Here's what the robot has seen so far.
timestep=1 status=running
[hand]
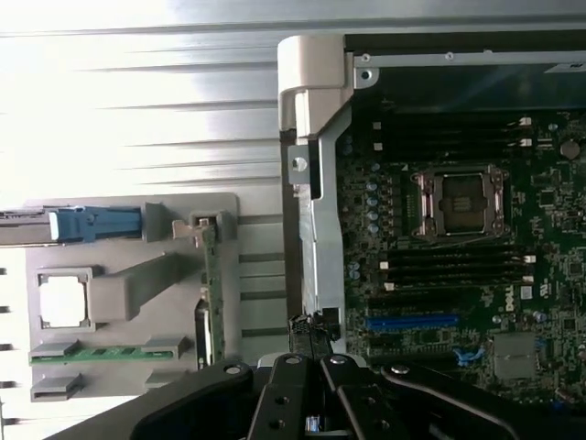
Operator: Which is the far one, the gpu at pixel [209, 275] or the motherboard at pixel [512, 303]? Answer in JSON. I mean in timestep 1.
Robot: {"estimate": "motherboard"}
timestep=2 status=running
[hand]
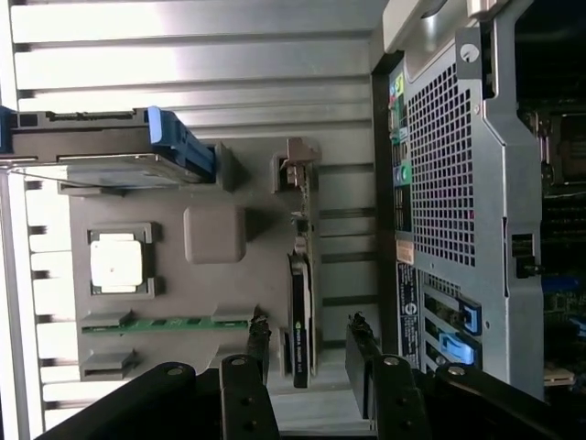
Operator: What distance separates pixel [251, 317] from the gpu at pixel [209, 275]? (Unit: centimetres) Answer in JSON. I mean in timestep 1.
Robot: {"estimate_cm": 11}
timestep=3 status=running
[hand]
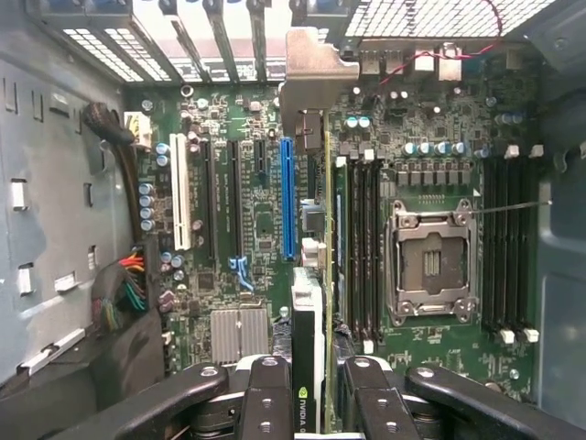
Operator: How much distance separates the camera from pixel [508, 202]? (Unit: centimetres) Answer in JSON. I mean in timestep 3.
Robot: {"estimate_cm": 29}
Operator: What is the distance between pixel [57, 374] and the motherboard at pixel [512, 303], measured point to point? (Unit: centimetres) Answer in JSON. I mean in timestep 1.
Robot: {"estimate_cm": 48}
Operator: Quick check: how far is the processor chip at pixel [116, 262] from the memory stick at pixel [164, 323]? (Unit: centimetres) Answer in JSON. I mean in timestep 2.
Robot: {"estimate_cm": 6}
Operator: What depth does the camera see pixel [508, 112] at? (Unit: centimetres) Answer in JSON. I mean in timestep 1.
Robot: {"estimate_cm": 35}
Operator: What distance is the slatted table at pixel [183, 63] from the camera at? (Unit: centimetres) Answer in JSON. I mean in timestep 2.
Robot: {"estimate_cm": 32}
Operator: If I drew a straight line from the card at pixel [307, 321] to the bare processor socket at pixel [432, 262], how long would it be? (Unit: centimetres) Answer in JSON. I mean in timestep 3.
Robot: {"estimate_cm": 20}
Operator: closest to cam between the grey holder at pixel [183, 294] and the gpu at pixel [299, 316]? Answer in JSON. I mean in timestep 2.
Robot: {"estimate": "gpu"}
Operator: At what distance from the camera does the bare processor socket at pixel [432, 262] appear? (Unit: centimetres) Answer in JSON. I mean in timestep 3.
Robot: {"estimate_cm": 29}
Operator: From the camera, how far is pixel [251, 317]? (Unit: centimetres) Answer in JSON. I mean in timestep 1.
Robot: {"estimate_cm": 38}
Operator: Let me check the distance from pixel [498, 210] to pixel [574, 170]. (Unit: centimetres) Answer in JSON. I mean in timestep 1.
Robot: {"estimate_cm": 9}
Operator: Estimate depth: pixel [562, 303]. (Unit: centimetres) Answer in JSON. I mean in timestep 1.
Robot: {"estimate_cm": 37}
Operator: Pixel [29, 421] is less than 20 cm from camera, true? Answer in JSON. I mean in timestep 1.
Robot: {"estimate": false}
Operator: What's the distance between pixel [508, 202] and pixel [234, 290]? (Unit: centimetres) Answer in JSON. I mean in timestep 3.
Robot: {"estimate_cm": 23}
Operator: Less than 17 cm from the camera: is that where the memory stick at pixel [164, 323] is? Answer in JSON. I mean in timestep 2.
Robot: {"estimate": false}
